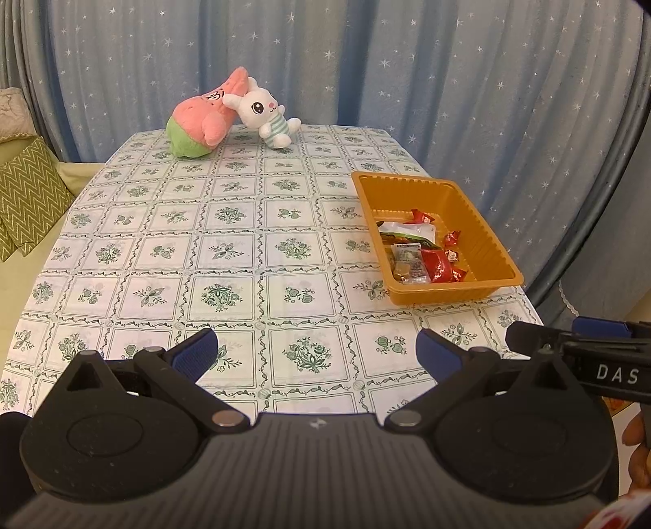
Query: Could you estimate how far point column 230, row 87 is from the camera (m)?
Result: 0.602
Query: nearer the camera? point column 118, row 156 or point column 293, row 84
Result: point column 118, row 156
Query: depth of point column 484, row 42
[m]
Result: 0.654
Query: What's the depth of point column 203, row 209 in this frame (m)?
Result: 0.503
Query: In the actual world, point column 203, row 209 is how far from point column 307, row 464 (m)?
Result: 0.512
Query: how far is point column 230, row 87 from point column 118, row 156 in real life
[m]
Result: 0.343
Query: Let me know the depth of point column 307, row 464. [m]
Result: 0.047
